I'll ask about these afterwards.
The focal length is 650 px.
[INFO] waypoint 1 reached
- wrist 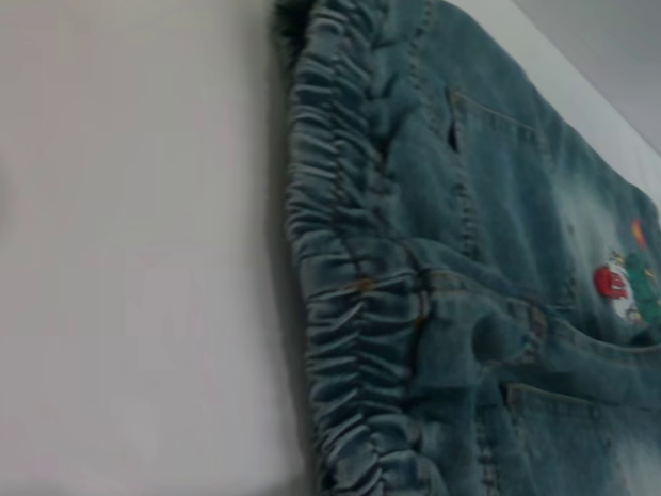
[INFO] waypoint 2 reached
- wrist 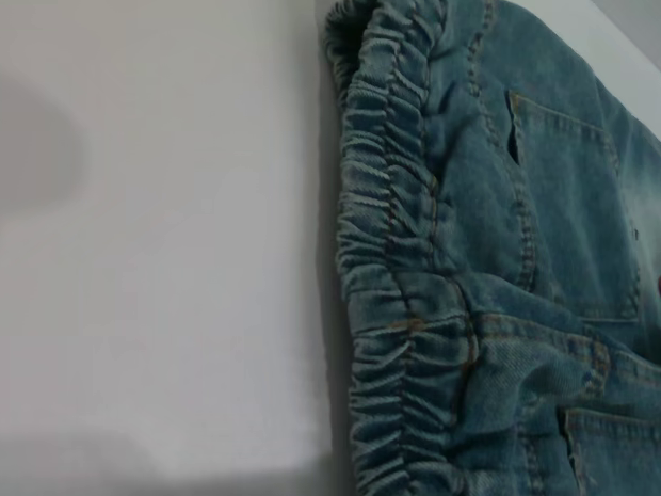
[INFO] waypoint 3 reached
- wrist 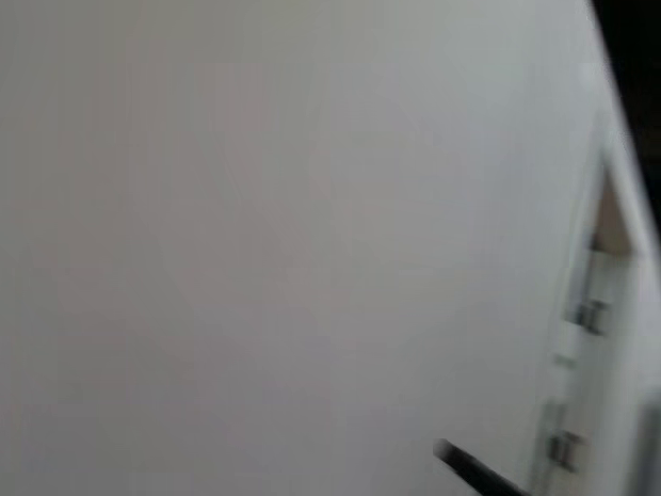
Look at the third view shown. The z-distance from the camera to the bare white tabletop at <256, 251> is 0.600 meters.
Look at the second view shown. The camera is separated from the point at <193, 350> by 0.186 meters.
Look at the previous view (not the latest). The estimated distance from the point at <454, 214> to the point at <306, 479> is 0.123 meters.
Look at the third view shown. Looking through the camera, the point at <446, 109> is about 0.888 meters away.
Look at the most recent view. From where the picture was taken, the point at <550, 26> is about 1.185 meters away.
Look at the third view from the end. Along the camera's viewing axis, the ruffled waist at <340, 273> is 0.228 meters out.
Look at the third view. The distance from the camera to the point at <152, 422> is 0.518 meters.
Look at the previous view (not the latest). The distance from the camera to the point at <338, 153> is 0.258 meters.
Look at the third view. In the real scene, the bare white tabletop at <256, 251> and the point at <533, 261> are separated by 0.768 meters, point to point.
